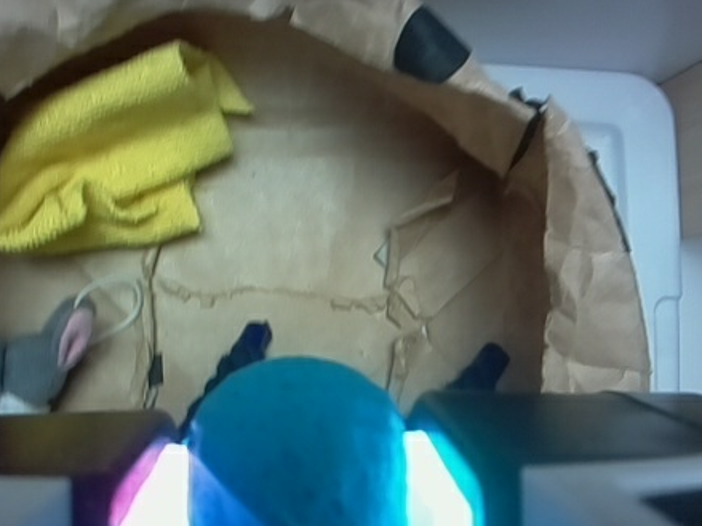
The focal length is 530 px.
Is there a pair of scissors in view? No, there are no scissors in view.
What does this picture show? It looks down into an open brown paper bag holding a folded cloth and a grey toy with a pink ear, with a rounded blue object close to the camera between the gripper's fingers.
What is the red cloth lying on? The cloth is yellow, not red, and it is lying on brown paper.
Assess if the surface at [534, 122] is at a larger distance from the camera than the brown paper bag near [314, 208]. No.
